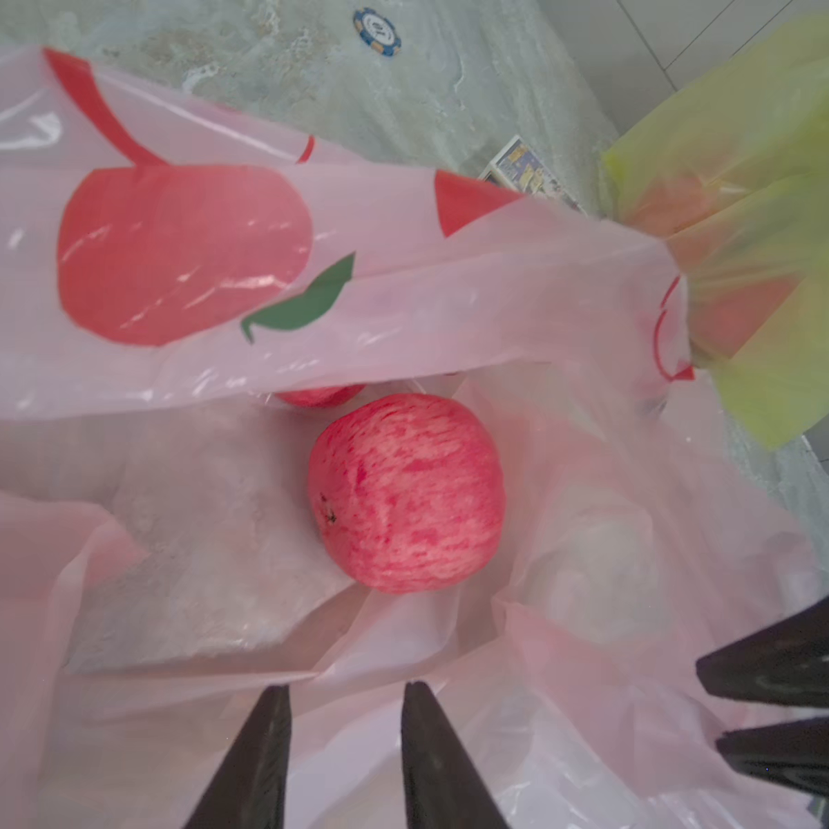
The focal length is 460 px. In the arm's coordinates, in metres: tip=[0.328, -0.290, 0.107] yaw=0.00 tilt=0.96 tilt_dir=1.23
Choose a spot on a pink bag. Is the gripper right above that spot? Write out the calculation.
Pink bag: pixel (21, 709)
Spot straight below the gripper: (244, 674)
Error right in the picture ≈ -0.067 m
Error up in the picture ≈ -0.008 m
Picture right, in the arm's axes = (cos(yaw), sin(yaw)) = (cos(0.00), sin(0.00)) = (1.000, 0.000)
Picture up, in the arm's axes = (-sin(yaw), cos(yaw)) = (0.000, 1.000)
Move = error right × picture right + error up × picture up = -0.067 × (1.000, 0.000) + (-0.008) × (0.000, 1.000) = (-0.067, -0.008) m
New position = tip + move = (0.328, -0.290) + (-0.067, -0.008) = (0.261, -0.298) m
Distance to move = √((-0.067)² + (-0.008)²) = 0.067 m
Lined up (within 0.02 m)? 0.067 ≥ 0.02, so no
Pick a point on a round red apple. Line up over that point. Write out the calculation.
Round red apple: pixel (407, 499)
Spot straight below the gripper: (244, 674)
Error right in the picture ≈ 0.044 m
Error up in the picture ≈ 0.055 m
Picture right, in the arm's axes = (cos(yaw), sin(yaw)) = (cos(0.00), sin(0.00)) = (1.000, 0.000)
Picture up, in the arm's axes = (-sin(yaw), cos(yaw)) = (0.000, 1.000)
Move = error right × picture right + error up × picture up = 0.044 × (1.000, 0.000) + 0.055 × (0.000, 1.000) = (0.044, 0.055) m
New position = tip + move = (0.328, -0.290) + (0.044, 0.055) = (0.372, -0.235) m
Distance to move = √(0.044² + 0.055²) = 0.070 m
Lined up already (within 0.02 m)? 0.070 ≥ 0.02, so no
